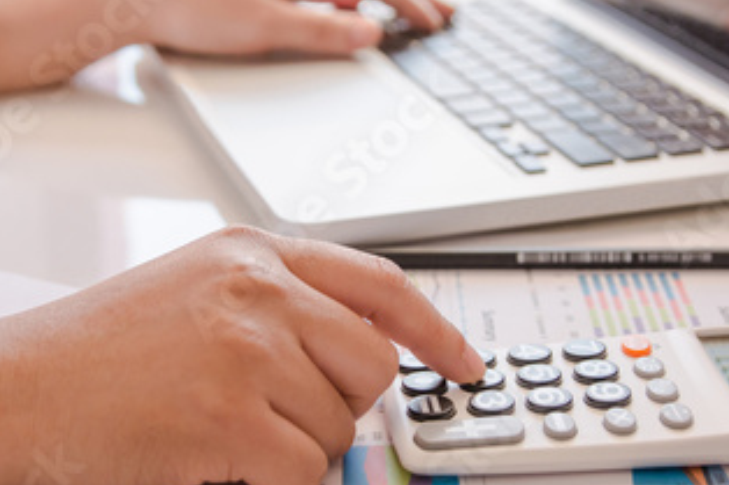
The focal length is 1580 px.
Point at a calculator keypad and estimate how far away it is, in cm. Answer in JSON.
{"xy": [544, 395], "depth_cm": 42.8}
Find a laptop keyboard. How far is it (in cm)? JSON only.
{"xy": [560, 91], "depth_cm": 59.5}
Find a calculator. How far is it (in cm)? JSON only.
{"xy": [637, 404], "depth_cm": 42.7}
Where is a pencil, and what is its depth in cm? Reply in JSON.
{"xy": [597, 256], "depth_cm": 50.9}
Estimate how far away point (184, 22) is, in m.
0.637
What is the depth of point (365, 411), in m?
0.433
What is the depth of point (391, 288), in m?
0.435
